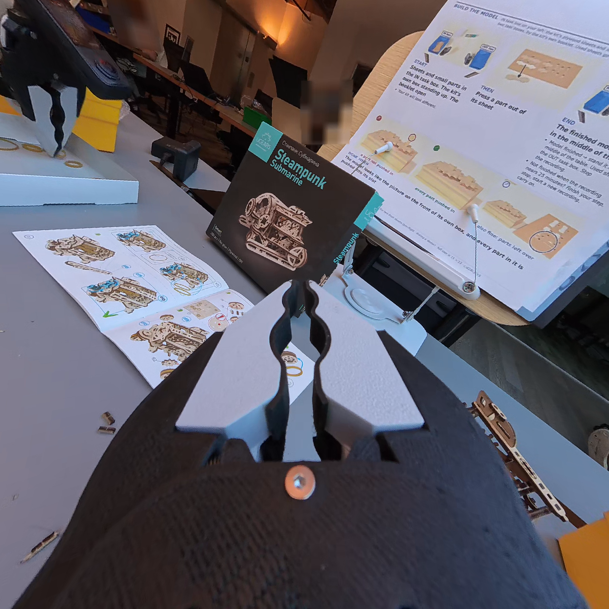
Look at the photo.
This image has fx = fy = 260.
**Question:** The spot at (x=573, y=6) — depth, in inches? No need to be exact. Reply in plain English.
**Answer:** Seen from the camera, the spot at (x=573, y=6) lies at a depth of 10 inches.

**Question:** Which one's nearer, the spot at (x=510, y=332) or the spot at (x=30, y=106)? Reply in plain English.
**Answer:** Of the spot at (x=510, y=332) and the spot at (x=30, y=106), the lower depth value goes to the spot at (x=30, y=106).

**Question:** Work out how far the spot at (x=61, y=94) is from the camera's viewpoint. In inches, please. No need to be exact. Reply in plain English.
**Answer:** The spot at (x=61, y=94) sits 13 inches from the camera.

**Question:** Say which is nearer to the lens: the spot at (x=274, y=419) or the spot at (x=488, y=406). Reply in plain English.
**Answer:** From the camera's viewpoint, the closer of the spot at (x=274, y=419) and the spot at (x=488, y=406) is the spot at (x=274, y=419).

**Question:** What's the depth to the spot at (x=143, y=234), in inches? No need to be exact. Reply in plain English.
**Answer:** From where the picture was taken, the spot at (x=143, y=234) is about 13 inches away.

**Question:** Can you estimate how far the spot at (x=510, y=332) is from the spot at (x=274, y=419), in inches? No need to be exact. Reply in plain English.
**Answer:** The spot at (x=274, y=419) and the spot at (x=510, y=332) are 170 inches apart.

